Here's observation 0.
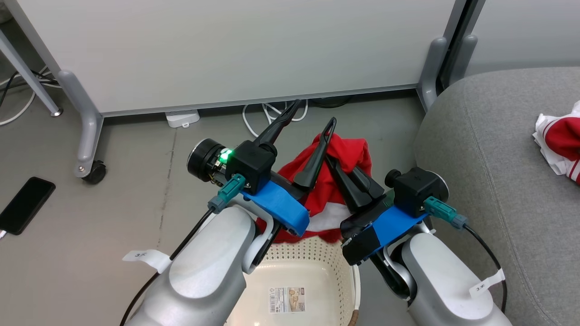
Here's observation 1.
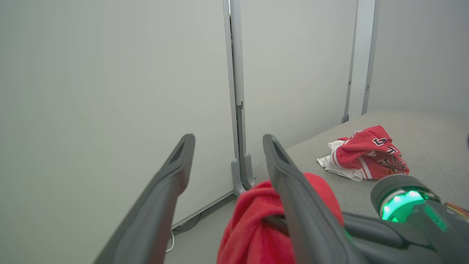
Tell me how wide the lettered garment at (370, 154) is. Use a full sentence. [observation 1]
A grasp on the lettered garment at (370, 154) requires a jaw opening of about 0.120 m.
